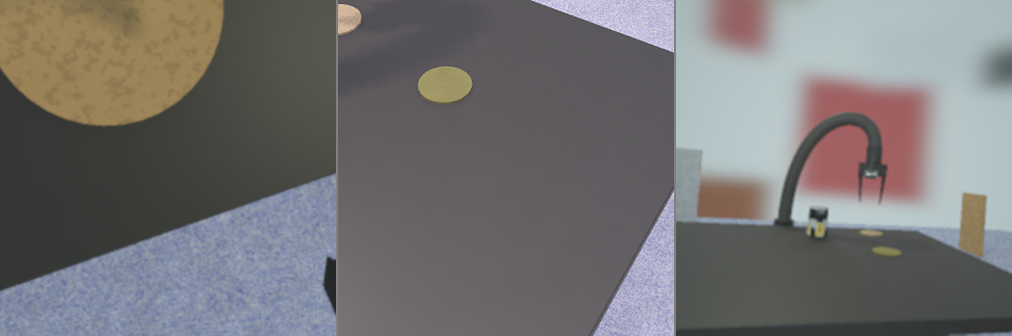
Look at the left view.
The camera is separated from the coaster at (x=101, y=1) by 8.8 inches.
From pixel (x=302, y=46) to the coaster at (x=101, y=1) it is 3.3 inches.
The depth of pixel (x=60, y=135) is 10.0 inches.
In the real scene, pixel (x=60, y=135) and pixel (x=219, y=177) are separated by 2.9 inches, point to point.
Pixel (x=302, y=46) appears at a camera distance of 9.4 inches.
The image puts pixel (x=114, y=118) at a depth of 9.7 inches.
